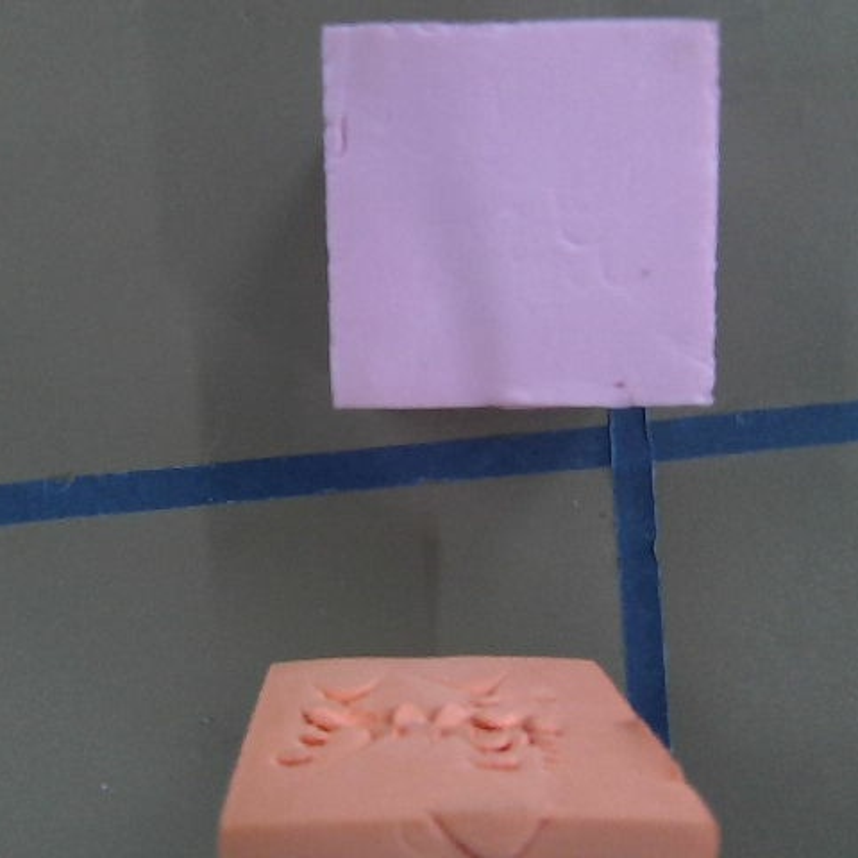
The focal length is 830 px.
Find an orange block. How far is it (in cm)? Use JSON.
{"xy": [374, 758], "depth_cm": 11.5}
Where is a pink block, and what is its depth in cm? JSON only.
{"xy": [521, 170], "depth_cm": 13.2}
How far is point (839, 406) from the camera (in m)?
0.197
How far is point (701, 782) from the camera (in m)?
0.205
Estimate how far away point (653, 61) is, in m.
0.131
